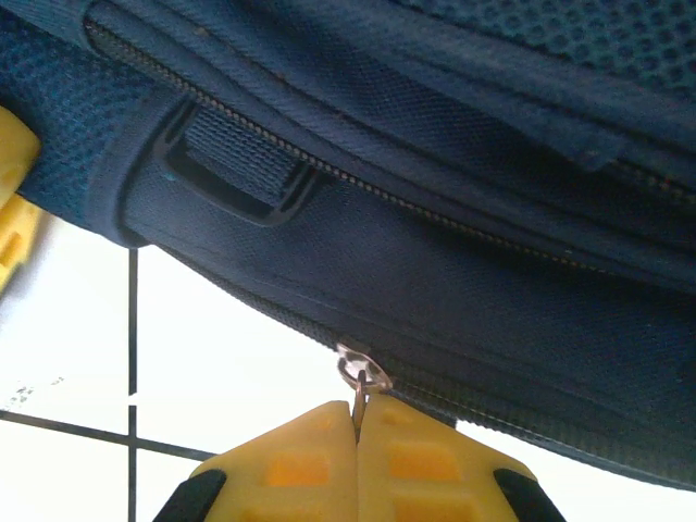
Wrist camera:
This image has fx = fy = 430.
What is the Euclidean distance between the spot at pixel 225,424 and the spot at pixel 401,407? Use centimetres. 7.5 cm
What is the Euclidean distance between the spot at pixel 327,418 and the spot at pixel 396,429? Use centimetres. 1.4 cm
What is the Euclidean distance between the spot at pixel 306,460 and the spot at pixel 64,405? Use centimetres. 12.5 cm
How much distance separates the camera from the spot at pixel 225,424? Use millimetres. 136 mm
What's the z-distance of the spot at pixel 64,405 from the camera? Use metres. 0.151 m
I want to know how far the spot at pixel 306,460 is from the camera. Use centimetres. 7.1 cm
